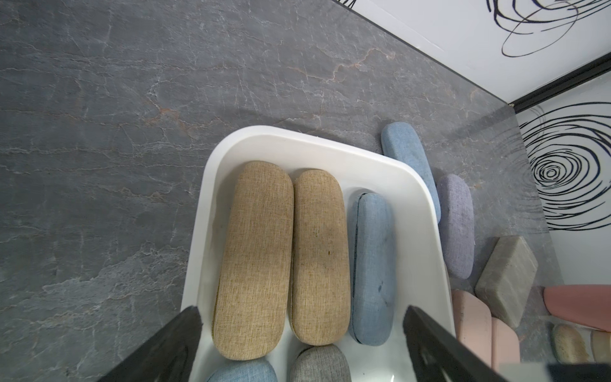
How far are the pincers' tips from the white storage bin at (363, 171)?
About 18.0 cm.
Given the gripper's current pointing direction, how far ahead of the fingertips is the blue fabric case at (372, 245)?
12.7 cm along the approach axis.
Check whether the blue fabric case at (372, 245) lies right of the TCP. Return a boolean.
True
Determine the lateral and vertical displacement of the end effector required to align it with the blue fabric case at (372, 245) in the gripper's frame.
Go 7.7 cm right and 7.0 cm down.
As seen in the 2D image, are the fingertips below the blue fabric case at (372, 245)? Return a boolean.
True.
